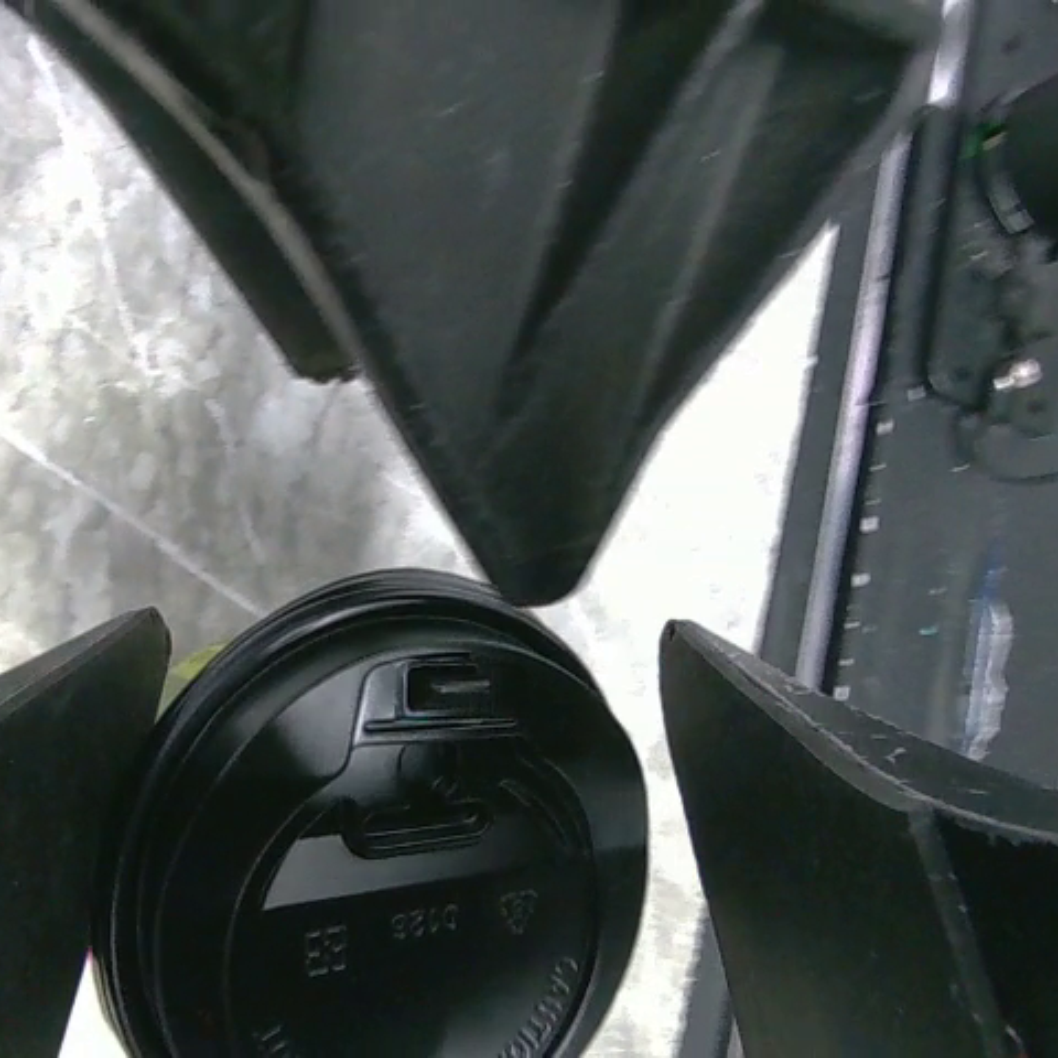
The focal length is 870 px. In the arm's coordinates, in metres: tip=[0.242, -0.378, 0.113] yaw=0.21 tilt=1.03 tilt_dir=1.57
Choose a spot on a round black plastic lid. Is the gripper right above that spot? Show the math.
Round black plastic lid: at (380, 843)
Spot straight below the gripper: (408, 636)
Gap right in the image ≈ -0.011 m
Gap up in the image ≈ -0.028 m
Image right, in the arm's axes = (cos(yaw), sin(yaw)) = (cos(0.21), sin(0.21)) = (0.978, 0.208)
Image up, in the arm's axes = (-sin(yaw), cos(yaw)) = (-0.208, 0.978)
Move = gap right · image right + gap up · image up = -0.011 · (0.978, 0.208) + (-0.028) · (-0.208, 0.978) = (-0.005, -0.030) m
Goal = tip + move = (0.242, -0.378) + (-0.005, -0.030) = (0.237, -0.408) m
Distance to move = √((-0.005)² + (-0.030)²) = 0.030 m
Lined up (within 0.02 m)? 0.030 ≥ 0.02, so no
